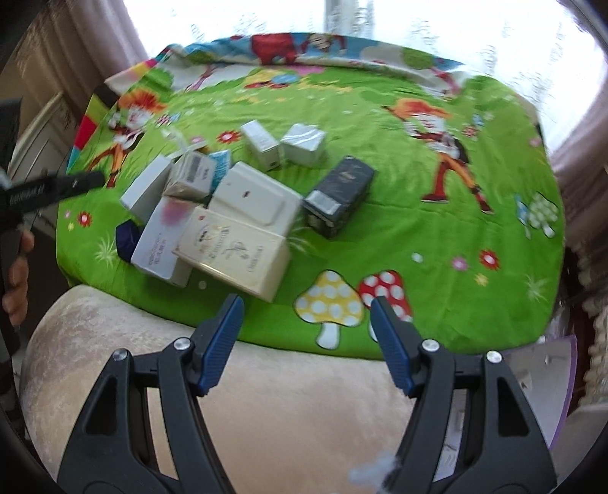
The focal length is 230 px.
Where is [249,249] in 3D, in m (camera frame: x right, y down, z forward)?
(-0.047, 0.010, 0.186)

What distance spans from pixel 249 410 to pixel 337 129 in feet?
1.165

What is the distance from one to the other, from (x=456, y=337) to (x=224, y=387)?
8.67 inches

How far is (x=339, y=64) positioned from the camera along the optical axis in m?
0.421

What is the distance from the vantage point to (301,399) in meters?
0.145

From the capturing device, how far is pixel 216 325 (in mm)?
88

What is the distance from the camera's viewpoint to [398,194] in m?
0.266

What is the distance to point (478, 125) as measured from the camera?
0.295 metres

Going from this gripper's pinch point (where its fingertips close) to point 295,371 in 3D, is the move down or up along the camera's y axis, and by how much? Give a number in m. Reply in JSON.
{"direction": "down", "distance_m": 0.072}

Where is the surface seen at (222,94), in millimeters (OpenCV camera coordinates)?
(-176, -295, 394)

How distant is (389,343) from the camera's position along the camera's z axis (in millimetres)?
85

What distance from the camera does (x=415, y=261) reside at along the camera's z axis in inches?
9.00

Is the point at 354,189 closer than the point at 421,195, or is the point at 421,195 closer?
the point at 354,189

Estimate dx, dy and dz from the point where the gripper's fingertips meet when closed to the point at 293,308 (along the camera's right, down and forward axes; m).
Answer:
(-0.014, 0.031, 0.085)

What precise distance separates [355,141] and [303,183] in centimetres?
10.6

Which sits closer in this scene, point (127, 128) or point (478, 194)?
point (478, 194)

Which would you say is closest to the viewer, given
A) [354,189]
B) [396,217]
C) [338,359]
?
[338,359]

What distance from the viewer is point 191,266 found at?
0.229 m

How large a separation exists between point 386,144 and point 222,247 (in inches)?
10.25

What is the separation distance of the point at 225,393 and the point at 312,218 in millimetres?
177

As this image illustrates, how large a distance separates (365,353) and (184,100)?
0.565 metres

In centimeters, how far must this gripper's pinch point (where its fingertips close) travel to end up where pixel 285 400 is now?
9.0

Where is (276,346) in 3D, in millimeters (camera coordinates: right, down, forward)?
(-29, 100, 196)

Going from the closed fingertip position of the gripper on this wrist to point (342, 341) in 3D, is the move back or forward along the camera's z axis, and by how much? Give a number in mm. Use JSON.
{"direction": "forward", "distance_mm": 65}

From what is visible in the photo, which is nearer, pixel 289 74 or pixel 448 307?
pixel 448 307

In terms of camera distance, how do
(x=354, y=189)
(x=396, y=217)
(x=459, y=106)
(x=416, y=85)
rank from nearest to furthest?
1. (x=354, y=189)
2. (x=396, y=217)
3. (x=459, y=106)
4. (x=416, y=85)

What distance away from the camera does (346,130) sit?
31.9cm
